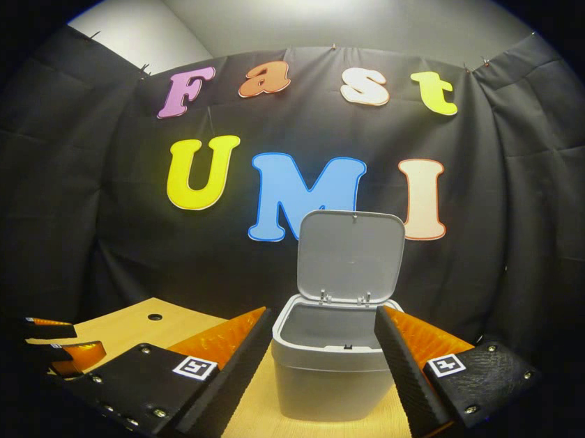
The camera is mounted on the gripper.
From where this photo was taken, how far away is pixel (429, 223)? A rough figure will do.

Looks like 59 cm.

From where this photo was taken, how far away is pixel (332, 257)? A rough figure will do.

Looks like 39 cm.

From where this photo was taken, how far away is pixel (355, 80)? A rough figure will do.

Looks like 67 cm.

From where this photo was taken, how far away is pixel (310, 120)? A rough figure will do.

Looks like 67 cm.

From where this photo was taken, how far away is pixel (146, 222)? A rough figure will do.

Looks like 72 cm.

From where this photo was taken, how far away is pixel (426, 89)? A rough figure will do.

Looks like 62 cm.

